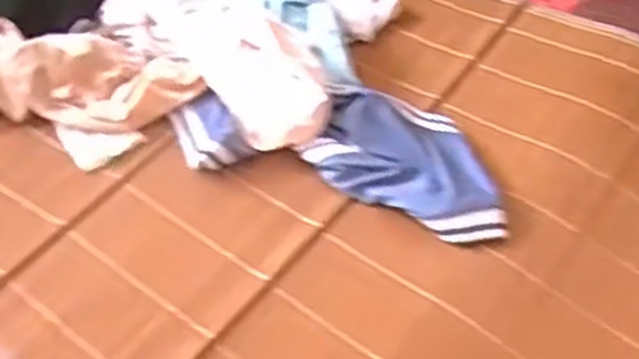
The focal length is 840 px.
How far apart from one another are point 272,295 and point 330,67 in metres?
0.23

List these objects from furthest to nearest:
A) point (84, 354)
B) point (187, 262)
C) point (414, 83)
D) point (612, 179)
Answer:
1. point (414, 83)
2. point (612, 179)
3. point (187, 262)
4. point (84, 354)

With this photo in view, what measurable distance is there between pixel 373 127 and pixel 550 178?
0.476 ft

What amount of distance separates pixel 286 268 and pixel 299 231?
0.125 feet

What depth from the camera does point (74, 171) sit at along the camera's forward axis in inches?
27.25

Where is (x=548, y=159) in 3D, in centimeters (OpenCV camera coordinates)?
(18.7, -1.8, 71.7)

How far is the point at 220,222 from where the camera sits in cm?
66.6

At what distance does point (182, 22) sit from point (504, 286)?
379 mm

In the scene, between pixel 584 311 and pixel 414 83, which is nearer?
pixel 584 311

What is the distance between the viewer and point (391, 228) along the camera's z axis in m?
0.67

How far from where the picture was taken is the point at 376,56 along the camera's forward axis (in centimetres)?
80.2

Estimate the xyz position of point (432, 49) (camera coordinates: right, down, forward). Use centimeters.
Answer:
(10.7, -12.4, 81.2)

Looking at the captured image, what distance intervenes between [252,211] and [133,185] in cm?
10.1

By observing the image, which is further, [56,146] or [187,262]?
[56,146]

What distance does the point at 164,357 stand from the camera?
1.908ft

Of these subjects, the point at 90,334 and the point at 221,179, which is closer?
the point at 90,334

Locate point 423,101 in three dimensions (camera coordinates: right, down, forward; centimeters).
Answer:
(9.2, -7.0, 76.6)

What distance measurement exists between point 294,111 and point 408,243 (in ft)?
0.47

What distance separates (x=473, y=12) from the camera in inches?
33.27

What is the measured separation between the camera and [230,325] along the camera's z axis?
60.3 centimetres

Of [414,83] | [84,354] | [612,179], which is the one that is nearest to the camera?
[84,354]

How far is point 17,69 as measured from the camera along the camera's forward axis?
0.71 metres

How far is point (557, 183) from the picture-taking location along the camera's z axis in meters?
0.70
